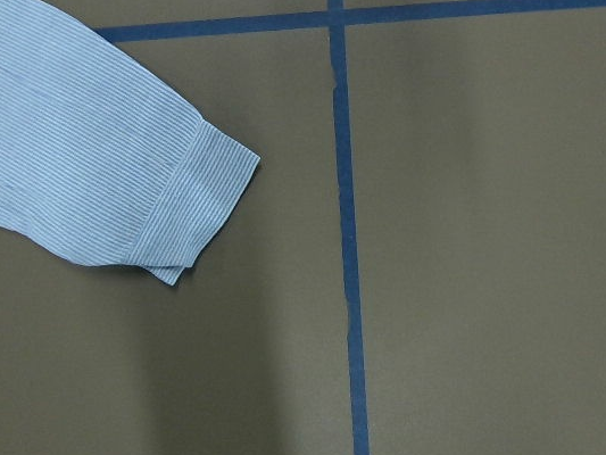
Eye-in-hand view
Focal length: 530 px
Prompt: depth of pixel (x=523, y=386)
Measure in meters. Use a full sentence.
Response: Pixel (x=523, y=386) sits 0.34 metres from the camera.

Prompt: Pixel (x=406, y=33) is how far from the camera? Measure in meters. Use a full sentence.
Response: Judging by eye, pixel (x=406, y=33) is 0.33 metres from the camera.

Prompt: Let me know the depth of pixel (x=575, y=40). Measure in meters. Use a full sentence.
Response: Measured from the camera, pixel (x=575, y=40) is 0.32 metres away.

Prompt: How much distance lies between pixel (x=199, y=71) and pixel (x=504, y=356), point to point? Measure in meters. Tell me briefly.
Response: Straight-line distance, pixel (x=199, y=71) to pixel (x=504, y=356): 0.27 metres.

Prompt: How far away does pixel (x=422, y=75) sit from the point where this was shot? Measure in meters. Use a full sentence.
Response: Seen from the camera, pixel (x=422, y=75) lies at a depth of 0.33 metres.

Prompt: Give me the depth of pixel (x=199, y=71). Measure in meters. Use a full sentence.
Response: Pixel (x=199, y=71) has a depth from the camera of 0.34 metres.

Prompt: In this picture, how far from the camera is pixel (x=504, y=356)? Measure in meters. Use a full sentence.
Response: The distance between the camera and pixel (x=504, y=356) comes out to 0.34 metres.

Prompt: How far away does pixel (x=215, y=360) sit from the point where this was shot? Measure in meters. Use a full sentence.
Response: The distance from the camera to pixel (x=215, y=360) is 0.35 metres.

